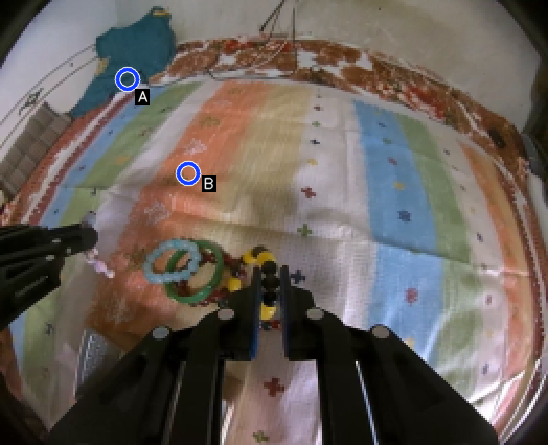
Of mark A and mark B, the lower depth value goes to mark B.
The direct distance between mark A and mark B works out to 61.7 centimeters.
